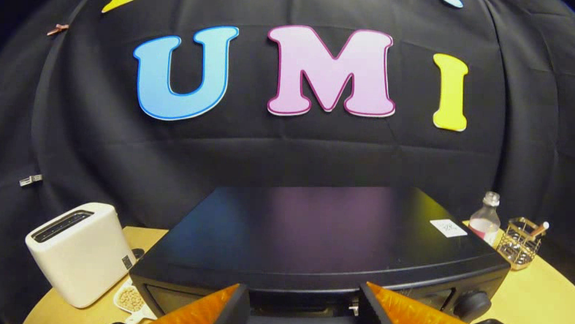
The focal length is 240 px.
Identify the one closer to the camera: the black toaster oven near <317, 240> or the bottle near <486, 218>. The black toaster oven
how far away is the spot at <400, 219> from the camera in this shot 23 cm
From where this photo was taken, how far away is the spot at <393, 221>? 23 cm
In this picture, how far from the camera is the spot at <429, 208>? 25 cm
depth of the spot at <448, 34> 59 cm
